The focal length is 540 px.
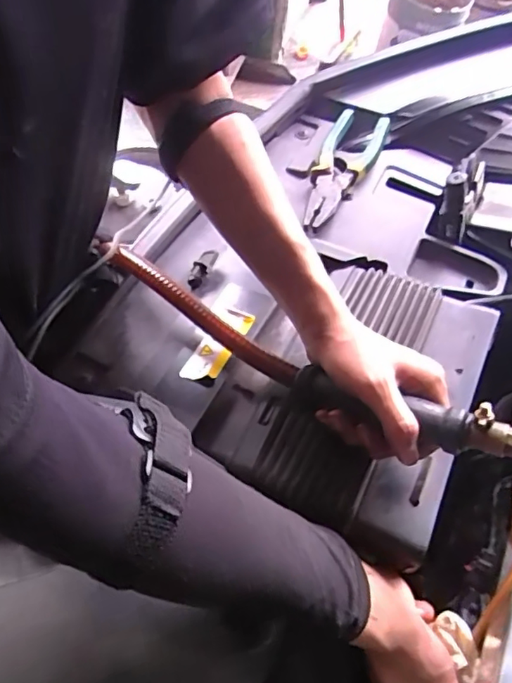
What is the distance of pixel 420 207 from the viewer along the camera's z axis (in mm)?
565

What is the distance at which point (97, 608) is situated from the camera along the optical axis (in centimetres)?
34.7

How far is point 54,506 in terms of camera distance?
216 mm

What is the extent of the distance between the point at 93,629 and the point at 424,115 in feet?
1.908

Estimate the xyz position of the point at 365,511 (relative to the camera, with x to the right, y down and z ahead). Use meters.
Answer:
(0.076, 0.118, 0.380)

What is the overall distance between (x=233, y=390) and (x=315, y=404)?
0.077m

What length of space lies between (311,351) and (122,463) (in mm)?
194

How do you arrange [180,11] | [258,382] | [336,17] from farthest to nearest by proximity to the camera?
[336,17], [258,382], [180,11]

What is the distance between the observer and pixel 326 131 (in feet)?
2.021

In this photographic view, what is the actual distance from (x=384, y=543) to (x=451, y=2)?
1764mm

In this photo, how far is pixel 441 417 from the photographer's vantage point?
35.4 cm

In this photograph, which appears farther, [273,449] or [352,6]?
[352,6]

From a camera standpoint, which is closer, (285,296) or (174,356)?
(285,296)

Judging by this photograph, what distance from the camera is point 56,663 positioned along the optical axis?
0.329m

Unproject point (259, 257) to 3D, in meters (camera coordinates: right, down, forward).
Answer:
(0.003, -0.064, 0.408)

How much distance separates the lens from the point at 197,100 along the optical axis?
38.8 centimetres

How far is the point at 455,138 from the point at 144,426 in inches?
20.56

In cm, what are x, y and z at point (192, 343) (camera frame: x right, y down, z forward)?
(-5.5, 0.2, 47.1)

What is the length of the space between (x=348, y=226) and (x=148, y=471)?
363mm

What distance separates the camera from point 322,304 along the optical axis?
1.280 feet

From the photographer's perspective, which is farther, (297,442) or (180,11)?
(297,442)

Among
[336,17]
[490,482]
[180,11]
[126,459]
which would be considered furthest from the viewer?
[336,17]

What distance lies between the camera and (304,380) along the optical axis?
1.333 feet
